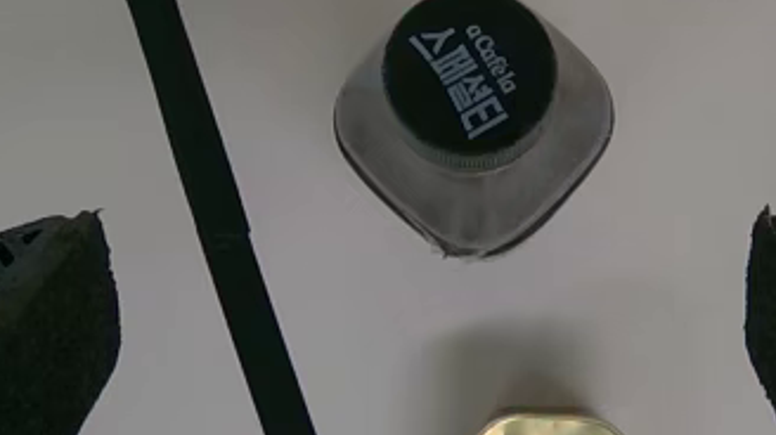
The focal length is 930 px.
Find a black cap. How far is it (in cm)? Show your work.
Location: (467, 60)
Endpoints: (397, 115), (550, 38)
Size in pixels = sqrt((550 - 397)**2 + (115 - 38)**2) = 171 px
Real size ~ 3.7 cm
Distance from the camera = focal length * real size / size in pixels = 930 * 3.7 / 171 = 20.1 cm
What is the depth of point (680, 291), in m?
0.362
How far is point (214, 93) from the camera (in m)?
0.371
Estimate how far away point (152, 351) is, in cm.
35.7
